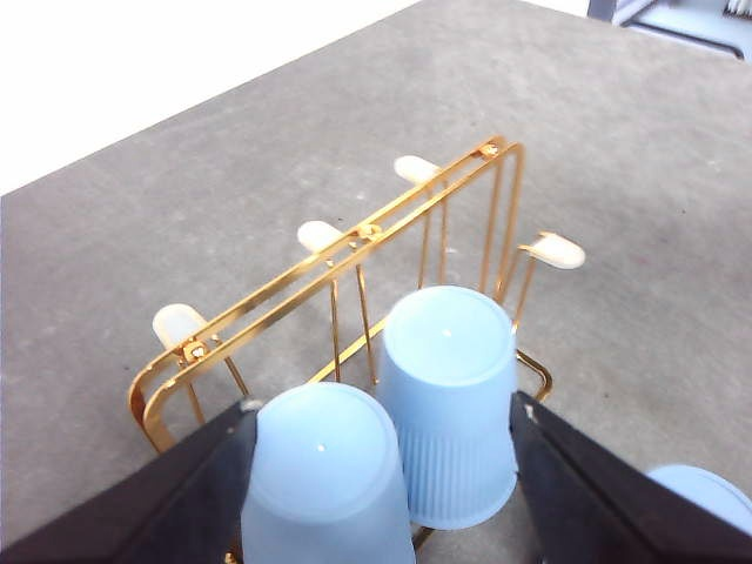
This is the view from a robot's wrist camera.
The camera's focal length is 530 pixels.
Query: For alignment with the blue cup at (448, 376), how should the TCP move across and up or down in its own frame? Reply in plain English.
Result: To line the gripper up with the blue cup at (448, 376) in its own frame, it should move 0.02 m to the right and 0.04 m down.
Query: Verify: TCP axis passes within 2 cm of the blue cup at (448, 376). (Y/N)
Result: N
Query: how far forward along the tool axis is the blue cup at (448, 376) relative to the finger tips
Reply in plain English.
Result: The forward distance from the fingertips along the gripper's axis to the blue cup at (448, 376) is 0.08 m.
